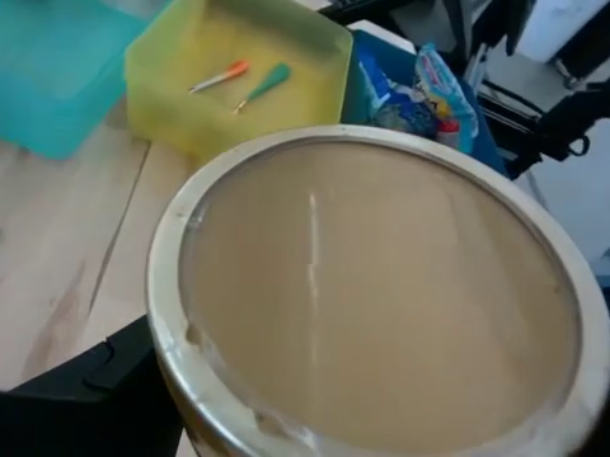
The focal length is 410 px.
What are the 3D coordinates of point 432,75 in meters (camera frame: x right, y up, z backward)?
(0.150, 0.181, -0.496)

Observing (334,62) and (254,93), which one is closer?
(254,93)

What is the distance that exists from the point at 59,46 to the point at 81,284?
24.7 centimetres

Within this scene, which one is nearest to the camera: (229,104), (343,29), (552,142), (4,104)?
(4,104)

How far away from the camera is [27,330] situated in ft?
0.758

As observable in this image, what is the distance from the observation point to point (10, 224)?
260 millimetres

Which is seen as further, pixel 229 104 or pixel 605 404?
pixel 229 104

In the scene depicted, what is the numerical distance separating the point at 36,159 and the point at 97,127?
0.195 ft

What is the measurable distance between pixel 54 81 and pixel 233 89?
174mm

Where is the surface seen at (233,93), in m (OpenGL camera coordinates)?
(-0.078, 0.146, -0.442)

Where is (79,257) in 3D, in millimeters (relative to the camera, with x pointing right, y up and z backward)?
(-153, -19, -269)

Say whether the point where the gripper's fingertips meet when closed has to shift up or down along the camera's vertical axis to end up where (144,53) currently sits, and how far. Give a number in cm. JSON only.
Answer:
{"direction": "up", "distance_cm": 16.7}

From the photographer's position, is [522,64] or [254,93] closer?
[254,93]

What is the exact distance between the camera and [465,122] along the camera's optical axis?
1.564ft

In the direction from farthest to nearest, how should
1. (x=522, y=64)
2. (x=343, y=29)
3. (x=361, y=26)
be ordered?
(x=522, y=64)
(x=361, y=26)
(x=343, y=29)

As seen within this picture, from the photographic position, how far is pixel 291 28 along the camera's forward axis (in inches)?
20.27

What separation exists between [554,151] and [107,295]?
737mm

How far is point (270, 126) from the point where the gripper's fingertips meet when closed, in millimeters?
355

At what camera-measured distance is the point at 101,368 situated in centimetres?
6.1

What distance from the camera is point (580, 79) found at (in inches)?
144.14

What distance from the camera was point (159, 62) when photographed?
0.381 metres

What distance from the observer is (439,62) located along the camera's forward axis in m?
0.505

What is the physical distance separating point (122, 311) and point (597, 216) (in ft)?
10.088

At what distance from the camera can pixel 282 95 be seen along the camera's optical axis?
47.9 cm

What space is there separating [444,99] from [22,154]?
41.0 centimetres

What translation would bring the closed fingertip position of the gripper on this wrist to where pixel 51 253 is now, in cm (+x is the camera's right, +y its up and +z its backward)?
(-17.2, 0.4, -15.2)

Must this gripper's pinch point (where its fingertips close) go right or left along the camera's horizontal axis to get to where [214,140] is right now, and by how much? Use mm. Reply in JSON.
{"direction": "left", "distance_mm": 82}
